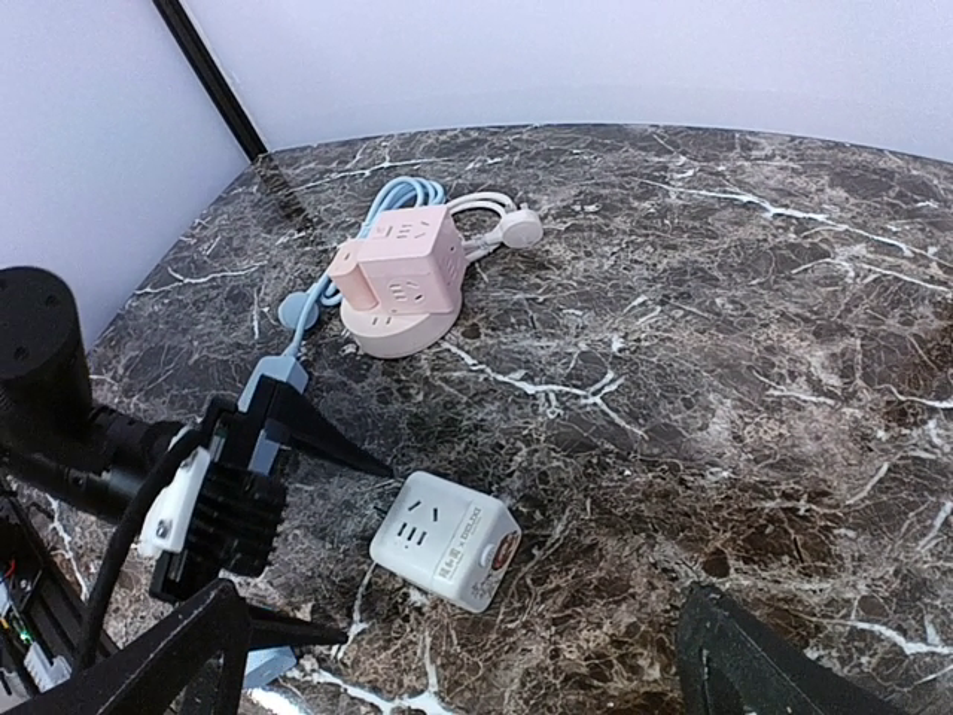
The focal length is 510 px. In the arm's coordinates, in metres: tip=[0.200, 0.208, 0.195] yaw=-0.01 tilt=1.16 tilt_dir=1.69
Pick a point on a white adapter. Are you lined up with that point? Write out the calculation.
White adapter: at (448, 536)
Where the gripper would land if lowered vertically: (567, 674)
Error right in the image: about -0.047 m
Error up in the image: about 0.069 m
Image right, in the arm's axes = (cos(yaw), sin(yaw)) = (cos(-0.01), sin(-0.01)) = (1.000, -0.010)
Image up, in the arm's axes = (-sin(yaw), cos(yaw)) = (0.010, 1.000)
Move = error right * image right + error up * image up = -0.047 * (1.000, -0.010) + 0.069 * (0.010, 1.000) = (-0.046, 0.069) m
Target = tip + move = (0.200, 0.208) + (-0.046, 0.069) = (0.154, 0.277) m
Length of the move = sqrt((-0.046)^2 + 0.069^2) = 0.083 m
Lined up (within 0.02 m)? 0.083 >= 0.02, so no
